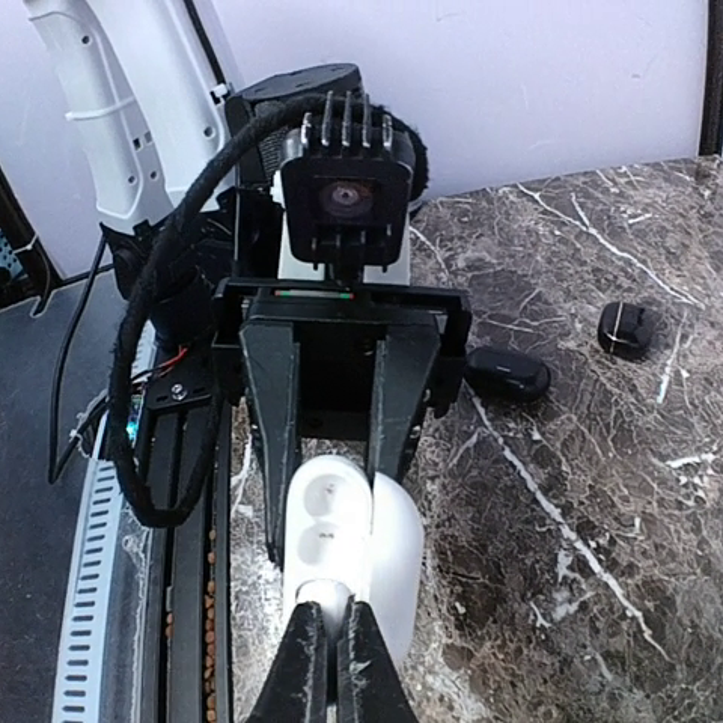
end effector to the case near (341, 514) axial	4 centimetres
